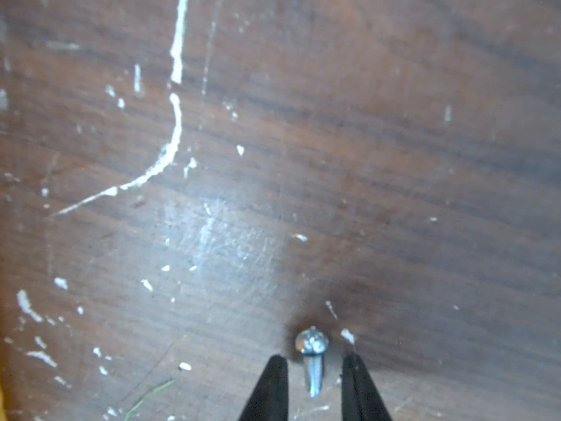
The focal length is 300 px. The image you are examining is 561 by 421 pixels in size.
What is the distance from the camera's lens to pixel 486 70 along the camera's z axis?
64 millimetres

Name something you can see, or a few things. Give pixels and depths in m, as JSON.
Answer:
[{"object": "screw", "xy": [312, 363], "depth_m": 0.098}]

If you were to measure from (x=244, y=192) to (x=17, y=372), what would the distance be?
12.1 centimetres

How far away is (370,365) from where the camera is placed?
99 mm

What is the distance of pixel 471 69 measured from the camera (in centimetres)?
6.5

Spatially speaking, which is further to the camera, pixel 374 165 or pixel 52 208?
pixel 52 208

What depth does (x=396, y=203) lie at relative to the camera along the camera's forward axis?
0.079 meters

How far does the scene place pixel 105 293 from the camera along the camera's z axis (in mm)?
108

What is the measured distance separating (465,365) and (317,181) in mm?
74

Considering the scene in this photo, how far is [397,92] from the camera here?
0.070 metres

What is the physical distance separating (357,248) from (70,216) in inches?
3.46

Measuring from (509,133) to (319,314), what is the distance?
0.230 feet

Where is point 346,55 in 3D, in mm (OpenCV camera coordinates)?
(16, -34, 69)

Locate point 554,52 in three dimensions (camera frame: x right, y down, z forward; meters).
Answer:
(0.061, -0.033, 0.061)

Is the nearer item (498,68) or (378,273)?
(498,68)

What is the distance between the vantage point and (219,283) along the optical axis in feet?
0.323

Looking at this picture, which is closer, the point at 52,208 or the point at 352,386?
the point at 352,386

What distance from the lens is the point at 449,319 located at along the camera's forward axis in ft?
0.288
